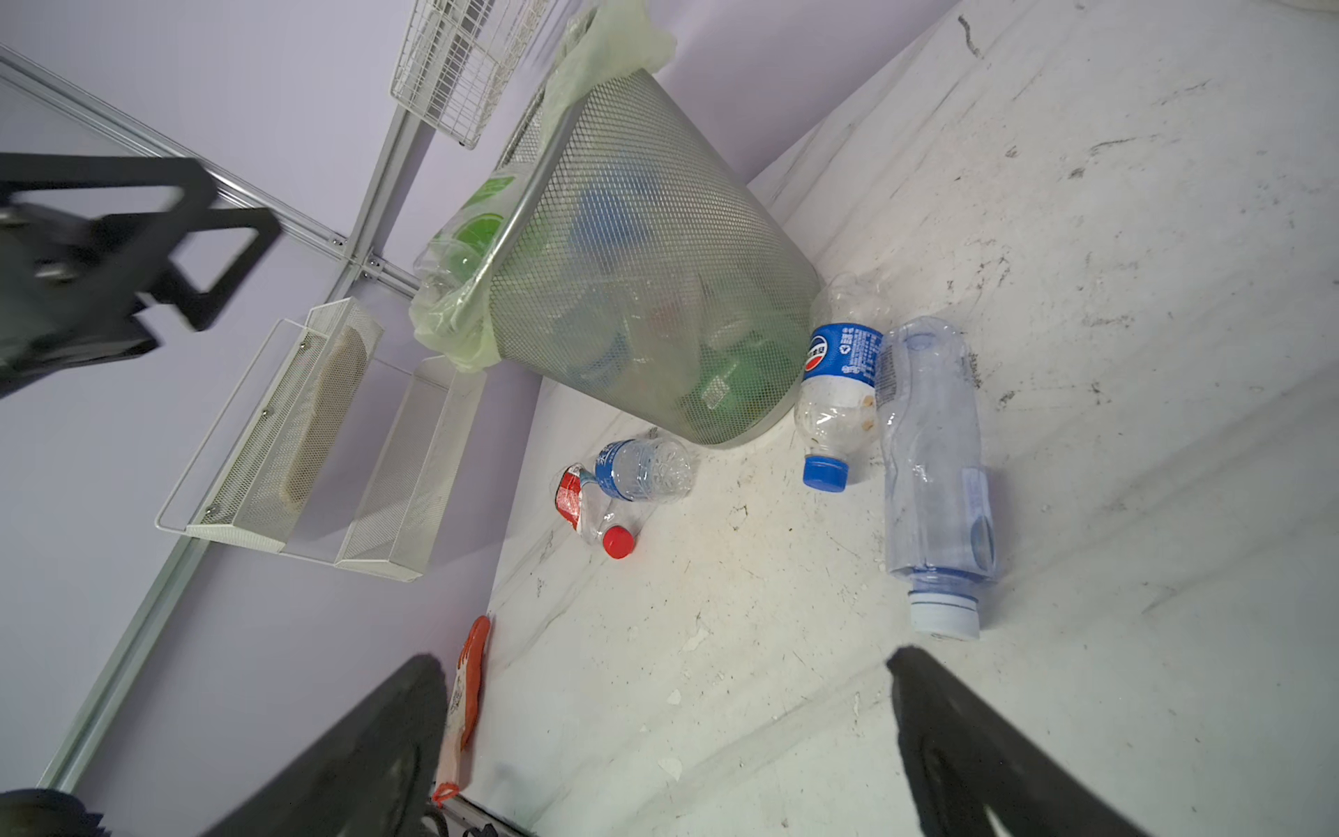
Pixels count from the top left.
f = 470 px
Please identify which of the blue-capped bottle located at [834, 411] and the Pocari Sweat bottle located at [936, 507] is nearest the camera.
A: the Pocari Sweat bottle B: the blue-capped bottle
A
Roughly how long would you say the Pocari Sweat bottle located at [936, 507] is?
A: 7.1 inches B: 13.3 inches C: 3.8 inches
A
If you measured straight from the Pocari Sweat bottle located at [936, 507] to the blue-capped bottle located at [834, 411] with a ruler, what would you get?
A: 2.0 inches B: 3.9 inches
B
